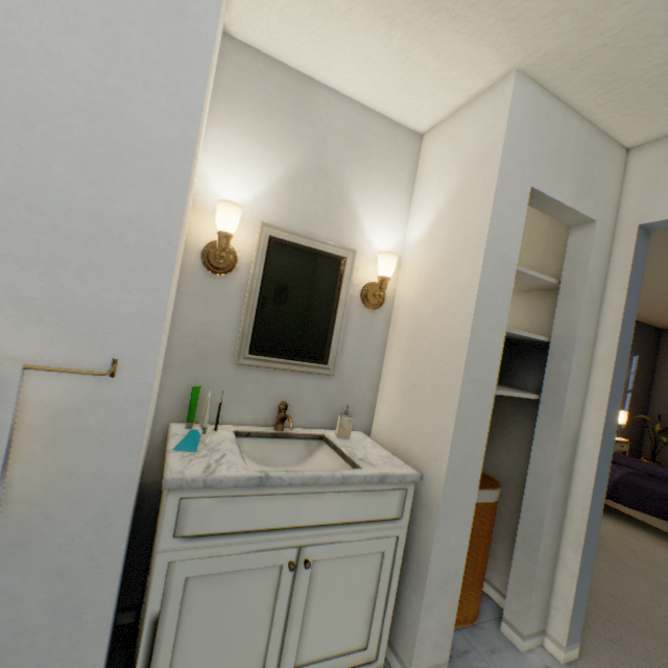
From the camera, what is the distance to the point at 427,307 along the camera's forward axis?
1.58 metres

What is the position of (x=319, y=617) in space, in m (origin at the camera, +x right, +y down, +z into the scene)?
(-0.05, 1.03, 1.21)

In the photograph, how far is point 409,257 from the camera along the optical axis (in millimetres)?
1771

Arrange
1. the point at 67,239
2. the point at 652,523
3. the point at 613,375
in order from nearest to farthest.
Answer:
the point at 67,239 → the point at 613,375 → the point at 652,523

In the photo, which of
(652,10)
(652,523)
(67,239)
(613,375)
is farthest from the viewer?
(652,523)

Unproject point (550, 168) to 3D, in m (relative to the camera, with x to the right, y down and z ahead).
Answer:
(0.94, -0.72, 1.45)

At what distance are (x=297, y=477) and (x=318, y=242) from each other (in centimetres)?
105

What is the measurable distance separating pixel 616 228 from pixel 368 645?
2.19m

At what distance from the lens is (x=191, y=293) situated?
141cm

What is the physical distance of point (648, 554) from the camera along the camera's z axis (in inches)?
109

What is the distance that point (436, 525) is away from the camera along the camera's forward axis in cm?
132

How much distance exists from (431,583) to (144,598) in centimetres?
112

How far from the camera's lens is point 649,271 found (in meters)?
3.32

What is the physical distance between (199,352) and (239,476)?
61 cm

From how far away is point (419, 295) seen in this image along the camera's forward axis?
1647mm

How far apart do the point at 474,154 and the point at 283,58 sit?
946 millimetres

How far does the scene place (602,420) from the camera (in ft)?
5.20

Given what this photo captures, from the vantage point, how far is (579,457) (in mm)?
1645

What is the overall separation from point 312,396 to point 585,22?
5.70 feet

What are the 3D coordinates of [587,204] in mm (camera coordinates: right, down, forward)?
(1193, -612, 1574)

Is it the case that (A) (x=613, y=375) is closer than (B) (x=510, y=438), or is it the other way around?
(A) (x=613, y=375)

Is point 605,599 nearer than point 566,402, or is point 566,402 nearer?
point 566,402

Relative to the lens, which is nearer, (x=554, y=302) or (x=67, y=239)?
(x=67, y=239)
